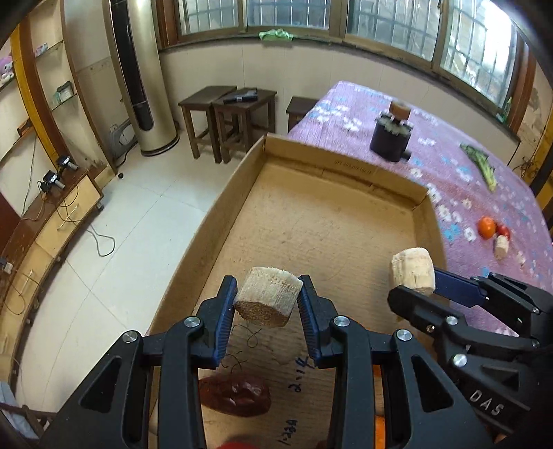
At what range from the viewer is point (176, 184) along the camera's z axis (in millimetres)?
1355

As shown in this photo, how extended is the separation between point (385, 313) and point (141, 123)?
1.828 meters

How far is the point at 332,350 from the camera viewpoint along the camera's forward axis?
0.218 ft

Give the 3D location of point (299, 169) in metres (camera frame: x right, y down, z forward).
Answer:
(0.037, -0.064, 0.232)

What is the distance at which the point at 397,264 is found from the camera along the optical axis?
0.397 feet

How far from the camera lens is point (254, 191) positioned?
0.701 feet

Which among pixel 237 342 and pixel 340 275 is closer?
pixel 237 342

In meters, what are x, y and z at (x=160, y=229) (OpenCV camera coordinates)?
(-0.615, 0.018, 1.135)

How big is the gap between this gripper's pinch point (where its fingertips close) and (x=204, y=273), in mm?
52

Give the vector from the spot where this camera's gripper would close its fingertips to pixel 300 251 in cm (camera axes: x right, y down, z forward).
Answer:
(2.9, -1.3, 4.6)

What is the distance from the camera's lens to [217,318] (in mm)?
81

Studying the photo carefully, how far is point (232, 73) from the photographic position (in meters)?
1.197

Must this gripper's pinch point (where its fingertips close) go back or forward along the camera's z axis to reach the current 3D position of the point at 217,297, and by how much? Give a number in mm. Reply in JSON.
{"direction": "back", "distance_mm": 35}

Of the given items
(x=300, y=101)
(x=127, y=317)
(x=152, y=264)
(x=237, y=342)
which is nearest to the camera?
(x=237, y=342)

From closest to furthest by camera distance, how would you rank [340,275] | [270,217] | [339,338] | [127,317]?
[339,338] → [340,275] → [270,217] → [127,317]

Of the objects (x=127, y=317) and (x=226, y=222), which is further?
(x=127, y=317)

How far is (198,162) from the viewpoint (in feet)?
4.865

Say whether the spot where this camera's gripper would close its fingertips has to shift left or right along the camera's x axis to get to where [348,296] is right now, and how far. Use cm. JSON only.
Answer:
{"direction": "right", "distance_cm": 6.6}

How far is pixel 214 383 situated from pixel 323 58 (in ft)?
4.534

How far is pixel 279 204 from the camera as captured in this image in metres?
0.206

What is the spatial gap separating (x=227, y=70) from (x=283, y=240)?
1518 mm

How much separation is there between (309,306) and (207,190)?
1.307 metres

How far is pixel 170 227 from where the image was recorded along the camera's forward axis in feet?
3.759

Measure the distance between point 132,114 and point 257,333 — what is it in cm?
179.8

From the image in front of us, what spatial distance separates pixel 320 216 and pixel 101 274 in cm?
128.1

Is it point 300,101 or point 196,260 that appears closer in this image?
point 196,260

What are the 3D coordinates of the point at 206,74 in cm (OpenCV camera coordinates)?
(-44.4, -113.6, 125.2)
